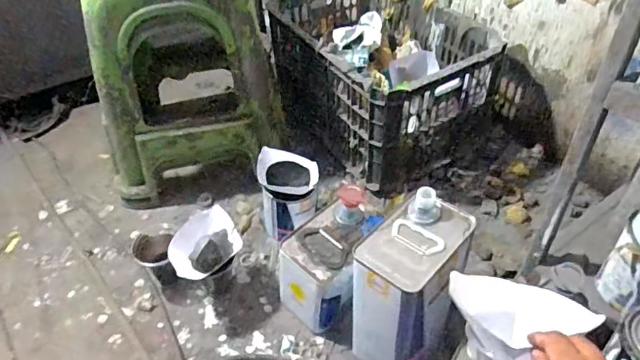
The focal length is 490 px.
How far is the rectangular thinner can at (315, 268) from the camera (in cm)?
83.5
